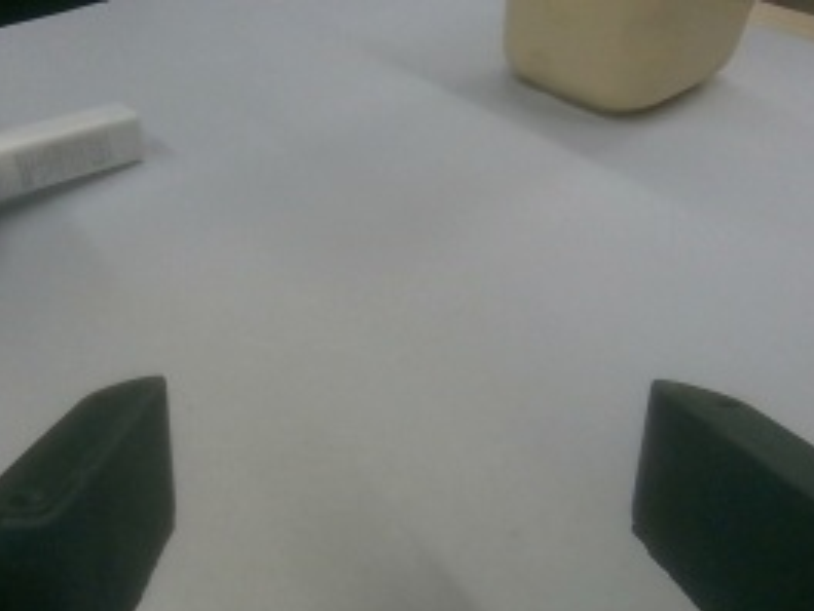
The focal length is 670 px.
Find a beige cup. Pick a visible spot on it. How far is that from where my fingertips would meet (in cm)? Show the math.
Where the fingertips would meet: pixel (397, 410), depth: about 11.2 cm
Beige cup: pixel (615, 54), depth: about 26.5 cm
Forward = object depth - fingertip depth = 26.5 - 11.2 = 15.3 cm
Right of the fingertips: about 9.9 cm
Down from the fingertips: about -13.2 cm
Distance = sqrt(forward^2 + right^2 + down^2) = sqrt(15.3^2 + 9.9^2 + (-13.2)^2) = 22.5 cm
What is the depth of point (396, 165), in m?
0.272
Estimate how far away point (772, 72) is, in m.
0.312
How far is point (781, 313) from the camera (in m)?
0.201
